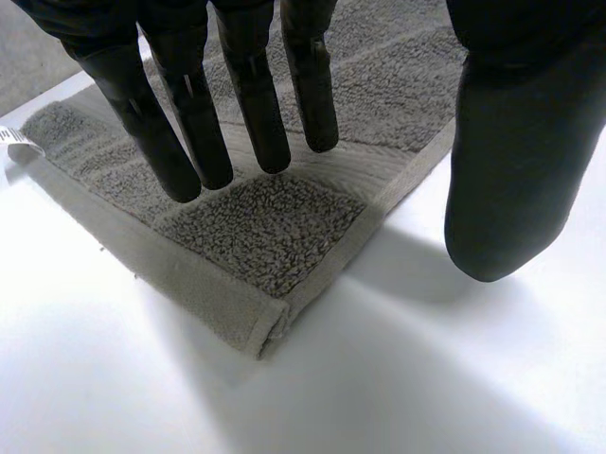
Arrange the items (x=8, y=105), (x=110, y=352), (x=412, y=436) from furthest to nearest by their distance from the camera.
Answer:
(x=8, y=105), (x=110, y=352), (x=412, y=436)

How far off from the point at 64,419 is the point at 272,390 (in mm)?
81

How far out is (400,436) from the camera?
0.107 meters

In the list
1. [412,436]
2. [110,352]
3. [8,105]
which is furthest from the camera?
[8,105]

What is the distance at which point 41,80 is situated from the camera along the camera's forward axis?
581mm

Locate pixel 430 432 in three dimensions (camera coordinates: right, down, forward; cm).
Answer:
(3.6, 5.8, 10.6)

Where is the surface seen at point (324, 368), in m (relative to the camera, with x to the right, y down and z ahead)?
(0.007, 0.047, 0.125)

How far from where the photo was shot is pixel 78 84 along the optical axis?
563 mm

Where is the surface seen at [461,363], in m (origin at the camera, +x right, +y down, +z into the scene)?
(0.049, 0.042, 0.116)

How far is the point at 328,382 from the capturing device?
122mm

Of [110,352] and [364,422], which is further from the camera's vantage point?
[110,352]

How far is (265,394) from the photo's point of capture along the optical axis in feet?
0.409

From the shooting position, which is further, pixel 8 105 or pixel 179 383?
pixel 8 105

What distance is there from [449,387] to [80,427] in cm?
13.0

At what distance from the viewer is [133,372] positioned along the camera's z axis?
0.144m

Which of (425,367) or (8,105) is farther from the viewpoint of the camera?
(8,105)

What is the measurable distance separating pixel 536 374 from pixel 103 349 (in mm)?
159

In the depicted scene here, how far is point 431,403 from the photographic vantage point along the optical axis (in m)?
0.111

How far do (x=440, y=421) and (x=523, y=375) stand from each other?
0.029 metres

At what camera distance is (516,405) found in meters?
0.106

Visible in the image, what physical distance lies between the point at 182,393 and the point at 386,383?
0.238ft

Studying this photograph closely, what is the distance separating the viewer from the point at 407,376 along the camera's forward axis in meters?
0.117

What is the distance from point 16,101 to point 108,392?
0.626 m
